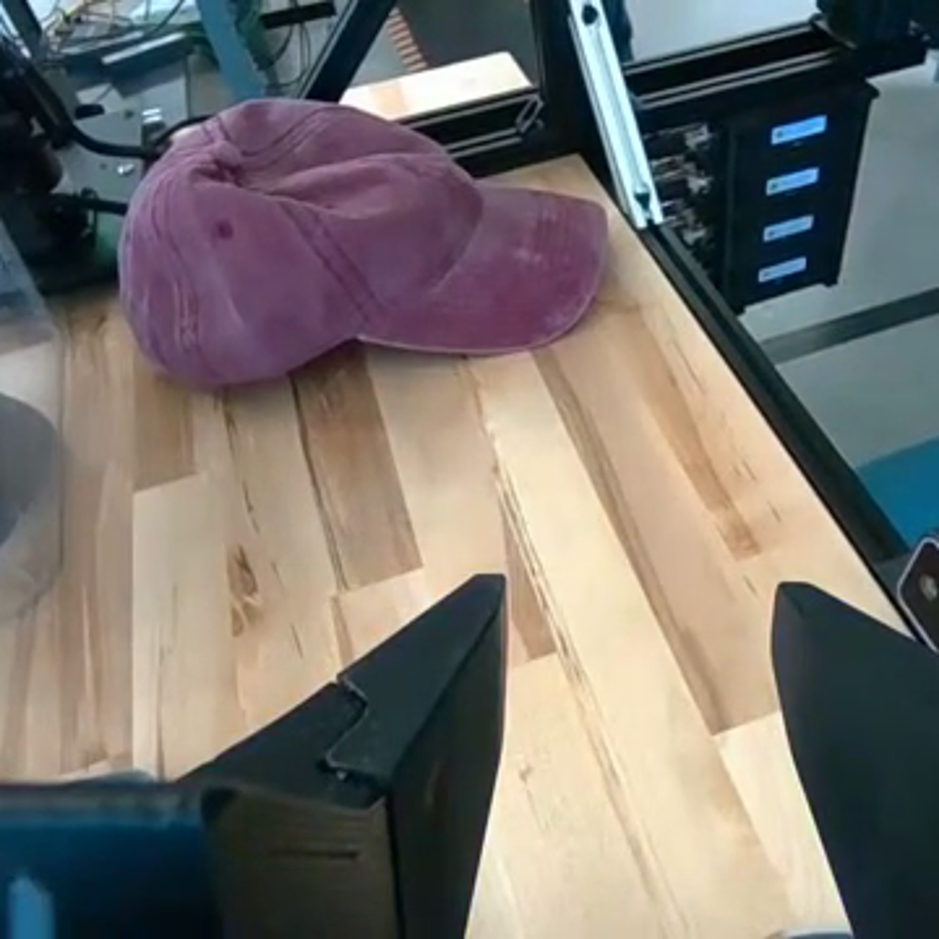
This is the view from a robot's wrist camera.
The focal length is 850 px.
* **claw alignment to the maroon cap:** Left: 12.9 cm and up: 2.3 cm
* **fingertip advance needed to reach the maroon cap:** 35.8 cm
